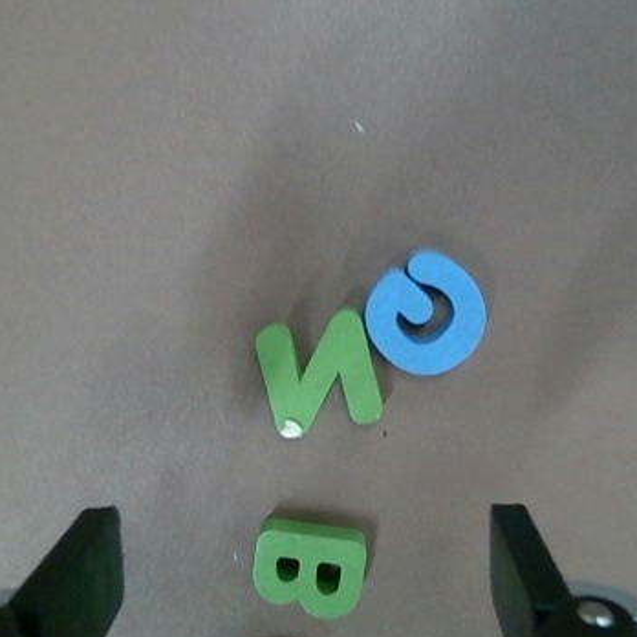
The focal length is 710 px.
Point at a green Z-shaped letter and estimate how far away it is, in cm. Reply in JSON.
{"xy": [341, 356], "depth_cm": 19.2}
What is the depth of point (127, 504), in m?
0.208
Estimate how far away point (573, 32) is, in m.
0.186
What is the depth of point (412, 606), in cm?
20.9
